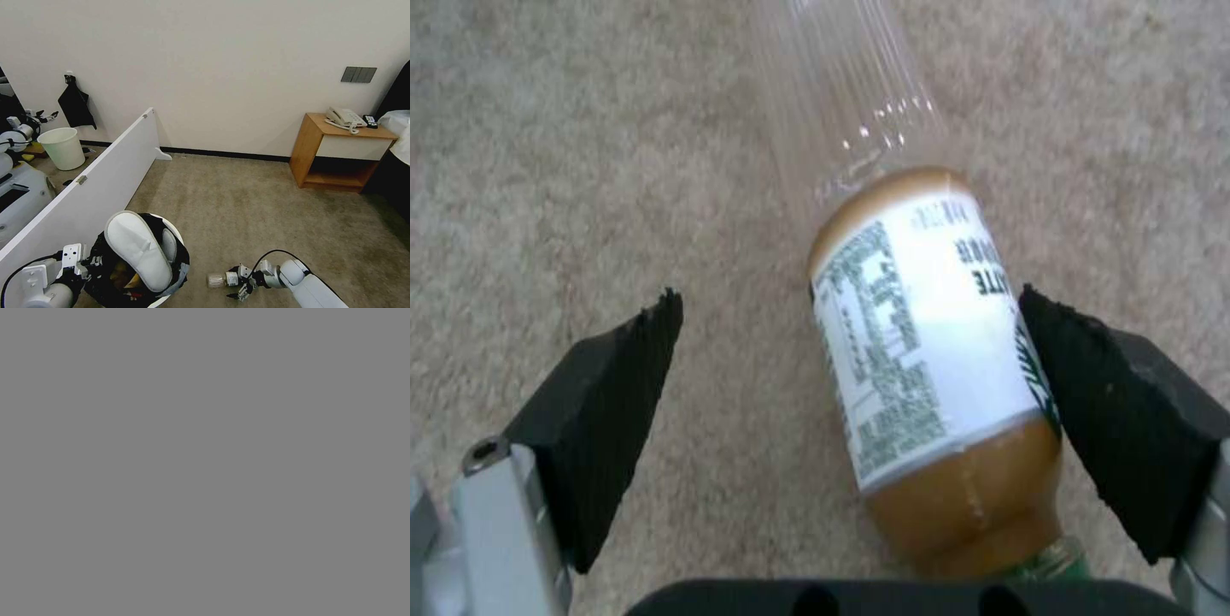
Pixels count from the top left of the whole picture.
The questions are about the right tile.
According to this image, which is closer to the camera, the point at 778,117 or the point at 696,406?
the point at 696,406

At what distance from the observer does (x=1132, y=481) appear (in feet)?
0.277

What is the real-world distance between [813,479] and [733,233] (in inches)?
2.97

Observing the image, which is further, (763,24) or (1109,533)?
(763,24)

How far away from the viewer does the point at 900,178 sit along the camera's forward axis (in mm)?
112

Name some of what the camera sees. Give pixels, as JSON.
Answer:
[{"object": "clear bottle", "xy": [922, 343]}]

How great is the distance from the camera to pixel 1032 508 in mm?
93

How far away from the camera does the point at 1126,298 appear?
14.7 cm

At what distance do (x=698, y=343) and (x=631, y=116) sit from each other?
0.089 metres

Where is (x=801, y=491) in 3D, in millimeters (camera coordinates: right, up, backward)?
(-6, -42, -130)

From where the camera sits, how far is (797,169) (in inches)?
6.59

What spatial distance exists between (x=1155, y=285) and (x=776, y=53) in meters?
0.166

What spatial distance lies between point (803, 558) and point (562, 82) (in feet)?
0.608

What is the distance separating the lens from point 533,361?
146 mm

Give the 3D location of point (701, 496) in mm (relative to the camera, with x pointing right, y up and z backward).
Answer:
(-38, -44, -131)

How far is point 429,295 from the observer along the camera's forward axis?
15.6 centimetres

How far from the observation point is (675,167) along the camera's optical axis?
17.1 centimetres
